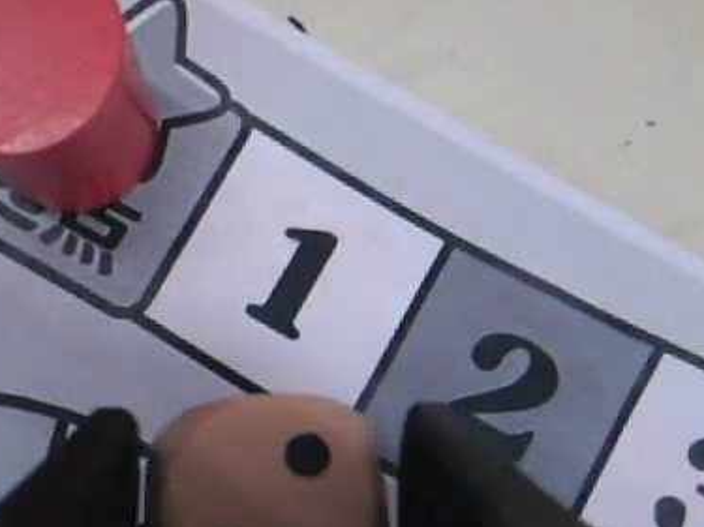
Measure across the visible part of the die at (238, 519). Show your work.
Real size ≈ 3.0 cm
Endpoints: (145, 524), (387, 512)
Size in the image = √((387 − 145)² + (524 − 512)²) = 242 px
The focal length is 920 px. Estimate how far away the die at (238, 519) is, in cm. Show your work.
Depth = focal length × real size / size in the image = 920 × 3.0 / 242 = 11.4 cm
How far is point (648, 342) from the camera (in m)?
0.185
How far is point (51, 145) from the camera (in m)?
0.132
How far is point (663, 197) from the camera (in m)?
0.188
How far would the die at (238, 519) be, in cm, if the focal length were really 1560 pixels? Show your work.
Depth = focal length × real size / size in the image = 1560 × 3.0 / 242 = 19.3 cm
